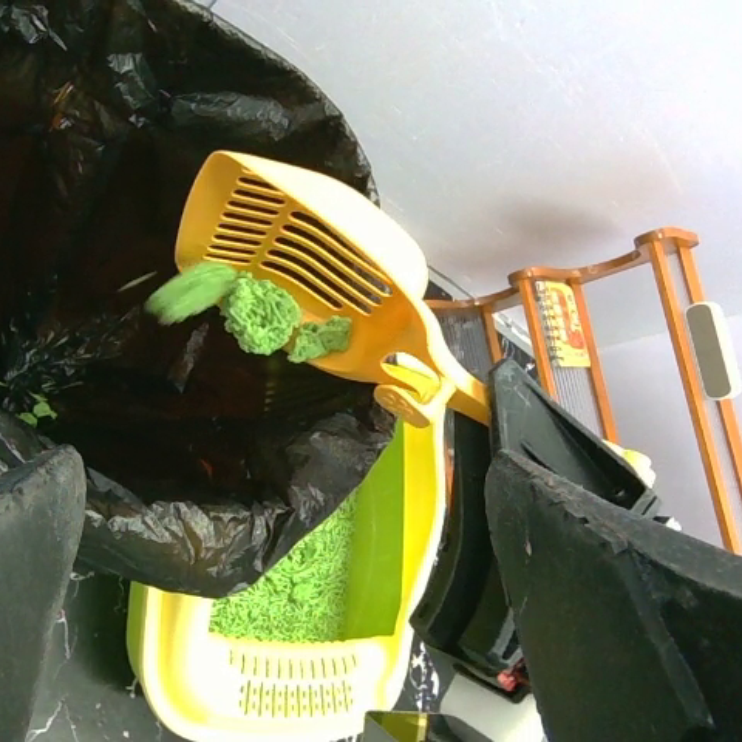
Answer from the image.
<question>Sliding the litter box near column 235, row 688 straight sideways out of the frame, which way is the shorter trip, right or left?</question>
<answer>left</answer>
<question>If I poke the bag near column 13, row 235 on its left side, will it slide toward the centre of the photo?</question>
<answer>yes</answer>
